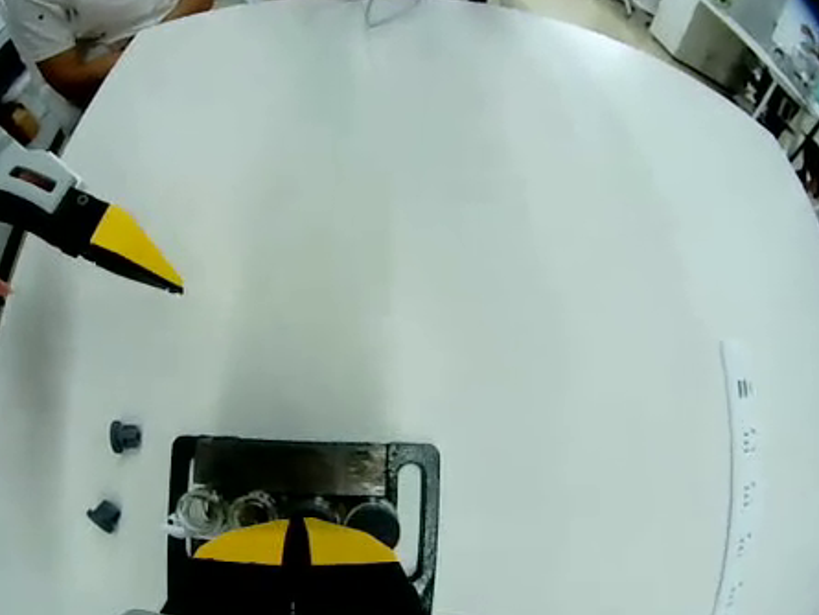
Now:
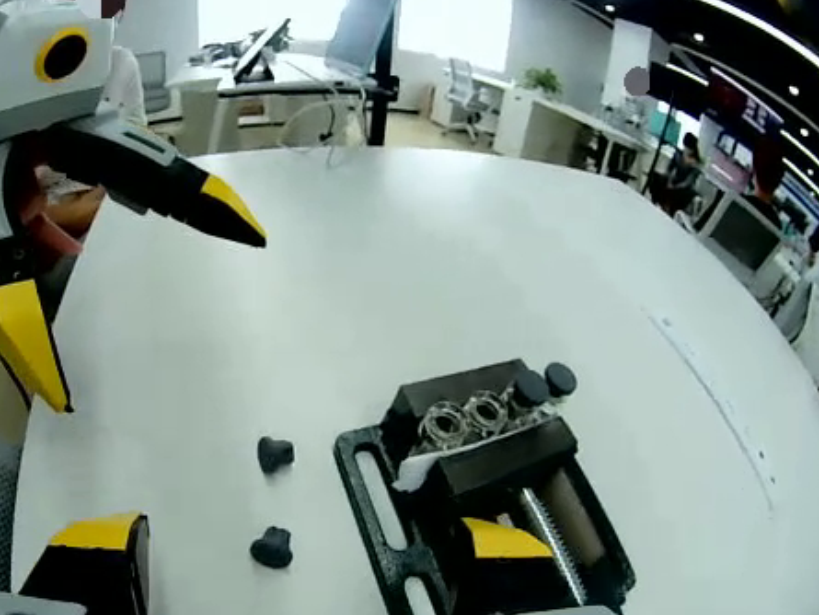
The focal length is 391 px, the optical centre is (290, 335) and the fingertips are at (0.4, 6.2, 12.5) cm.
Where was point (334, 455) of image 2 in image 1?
[171, 452]
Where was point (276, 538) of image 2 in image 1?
[105, 512]
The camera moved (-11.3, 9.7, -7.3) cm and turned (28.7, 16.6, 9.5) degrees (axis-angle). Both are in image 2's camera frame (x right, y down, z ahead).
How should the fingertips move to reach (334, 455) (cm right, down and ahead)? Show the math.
In image 1: (171, 452)
Lens distortion: small
Corrected for the turn = (171, 452) rotated by (-28.7, -16.6, -9.5) degrees = (-1, 836)
Disparity in y = 836 - 455 = 381 px
Pixels from centre = 836 - 335 = 501 px
Depth = (focal length × move down - pixels from centre × move ahead) / disparity = (391 × 9.7 - 501 × (-7.3)) / 381 = (3792.7 - (-3657.3)) / 381 = 7450 / 381 = 19.6 cm
Right of the camera ≈ 2.3 cm
Down from the camera ≈ 6.3 cm
From the fingertips = (right, down, depth) - fingertips = (2.3, 6.3, 19.6) - (0.4, 6.2, 12.5) = (1.9, 0.1, 7.1) cm
Between the fingers? no
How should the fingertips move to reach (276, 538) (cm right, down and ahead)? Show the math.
In image 1: (105, 512)
Lens distortion: too large to triangulate
Depth ≈ 15.0 cm
Right of the camera ≈ -0.6 cm
Down from the camera ≈ 8.6 cm
From the fingertips = (right, down, depth) - fingertips = (-0.6, 8.6, 15.0) - (0.4, 6.2, 12.5) = (-1.0, 2.4, 2.5) cm
Between the fingers? no
